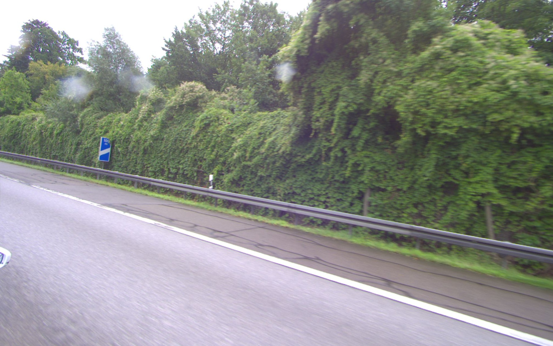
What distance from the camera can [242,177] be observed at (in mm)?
14060

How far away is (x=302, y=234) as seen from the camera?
8.49 m

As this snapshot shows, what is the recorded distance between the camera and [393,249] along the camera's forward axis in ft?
25.6

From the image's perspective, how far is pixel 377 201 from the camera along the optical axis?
10061 millimetres

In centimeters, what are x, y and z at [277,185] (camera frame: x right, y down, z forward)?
(-1, 20, 1241)

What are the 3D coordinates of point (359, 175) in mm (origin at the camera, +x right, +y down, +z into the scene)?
(2985, -186, 10431)

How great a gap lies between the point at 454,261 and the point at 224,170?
10.6 metres

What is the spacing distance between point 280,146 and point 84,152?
56.3 feet

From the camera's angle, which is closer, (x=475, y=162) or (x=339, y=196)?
(x=475, y=162)

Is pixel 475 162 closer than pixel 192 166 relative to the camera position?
Yes

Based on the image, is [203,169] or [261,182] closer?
[261,182]

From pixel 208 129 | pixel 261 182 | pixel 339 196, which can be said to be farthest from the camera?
pixel 208 129

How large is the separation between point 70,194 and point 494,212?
14.1 meters

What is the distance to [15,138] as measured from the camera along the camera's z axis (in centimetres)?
2864

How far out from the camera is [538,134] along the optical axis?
843cm

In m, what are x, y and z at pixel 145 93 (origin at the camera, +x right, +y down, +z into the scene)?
(-8.53, -5.43, 18.39)

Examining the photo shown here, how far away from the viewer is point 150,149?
17070 millimetres

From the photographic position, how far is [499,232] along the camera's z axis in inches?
336

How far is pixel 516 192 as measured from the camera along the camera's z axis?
8.52 meters

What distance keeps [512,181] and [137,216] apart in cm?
1064

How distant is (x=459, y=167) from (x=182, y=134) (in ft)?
43.2

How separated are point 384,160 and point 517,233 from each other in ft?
14.2

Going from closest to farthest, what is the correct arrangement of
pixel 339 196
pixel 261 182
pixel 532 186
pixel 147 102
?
pixel 532 186 < pixel 339 196 < pixel 261 182 < pixel 147 102
